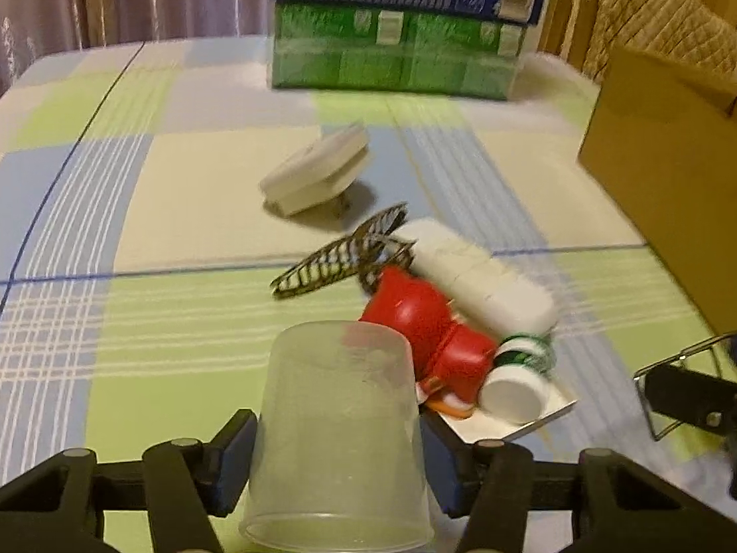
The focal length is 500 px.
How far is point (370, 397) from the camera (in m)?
0.13
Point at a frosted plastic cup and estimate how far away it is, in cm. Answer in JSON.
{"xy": [338, 471], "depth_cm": 11.6}
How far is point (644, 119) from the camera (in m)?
0.33
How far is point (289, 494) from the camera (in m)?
0.11
